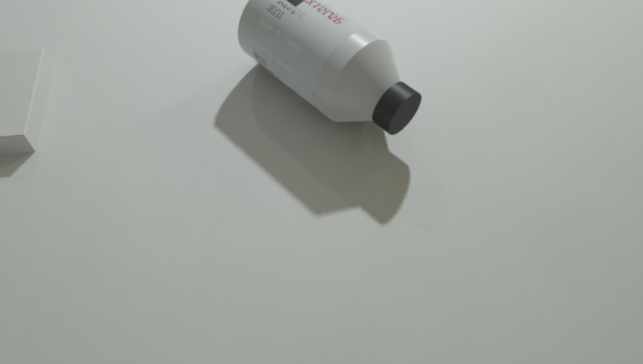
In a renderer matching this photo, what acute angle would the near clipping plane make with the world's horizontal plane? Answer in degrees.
34

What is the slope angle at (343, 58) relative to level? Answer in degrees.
27

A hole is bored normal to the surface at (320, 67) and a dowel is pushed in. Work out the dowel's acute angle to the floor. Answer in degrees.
39

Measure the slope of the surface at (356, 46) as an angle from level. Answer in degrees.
7

